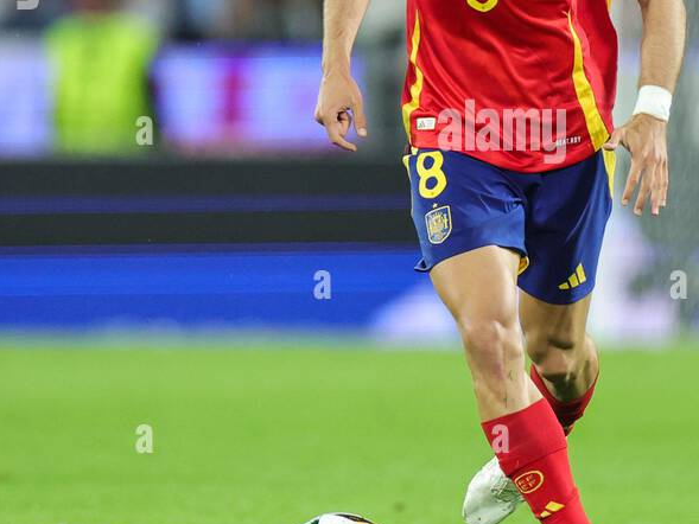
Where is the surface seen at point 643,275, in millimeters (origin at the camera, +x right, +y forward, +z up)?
(1778, 14159, -84)

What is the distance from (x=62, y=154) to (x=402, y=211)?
2.16 m

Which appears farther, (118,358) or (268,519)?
(118,358)

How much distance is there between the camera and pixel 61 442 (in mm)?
10241

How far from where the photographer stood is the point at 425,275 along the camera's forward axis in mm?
15057

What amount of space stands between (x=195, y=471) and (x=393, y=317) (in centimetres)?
567

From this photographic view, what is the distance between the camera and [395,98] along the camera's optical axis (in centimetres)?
1482

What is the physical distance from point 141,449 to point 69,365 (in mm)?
3327

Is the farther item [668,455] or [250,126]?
[250,126]

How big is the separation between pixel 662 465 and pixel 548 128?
342cm

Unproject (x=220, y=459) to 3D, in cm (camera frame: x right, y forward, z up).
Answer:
(-53, 976, -81)

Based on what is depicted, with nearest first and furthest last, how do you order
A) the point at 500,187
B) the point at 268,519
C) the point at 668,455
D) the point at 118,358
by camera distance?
the point at 500,187
the point at 268,519
the point at 668,455
the point at 118,358

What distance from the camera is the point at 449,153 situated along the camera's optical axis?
20.7 ft

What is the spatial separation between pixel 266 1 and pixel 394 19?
1.21 metres

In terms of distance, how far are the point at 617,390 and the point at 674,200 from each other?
2242mm

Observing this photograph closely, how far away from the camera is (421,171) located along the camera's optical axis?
20.8 ft

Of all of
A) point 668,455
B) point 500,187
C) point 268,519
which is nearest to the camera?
point 500,187

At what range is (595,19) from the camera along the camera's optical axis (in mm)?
6556

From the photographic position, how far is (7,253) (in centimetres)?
1505

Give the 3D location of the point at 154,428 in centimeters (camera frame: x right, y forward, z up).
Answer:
(-87, 1065, -75)

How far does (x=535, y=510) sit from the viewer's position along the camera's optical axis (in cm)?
613

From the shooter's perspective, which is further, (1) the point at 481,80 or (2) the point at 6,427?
(2) the point at 6,427

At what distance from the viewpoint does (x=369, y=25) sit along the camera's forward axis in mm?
16029
